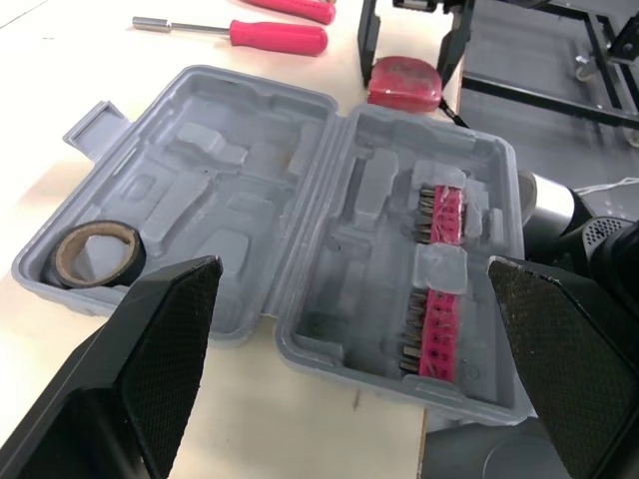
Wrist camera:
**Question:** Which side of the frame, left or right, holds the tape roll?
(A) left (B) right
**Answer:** (A) left

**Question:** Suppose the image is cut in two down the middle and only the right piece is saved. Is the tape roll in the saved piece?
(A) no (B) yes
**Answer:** (A) no

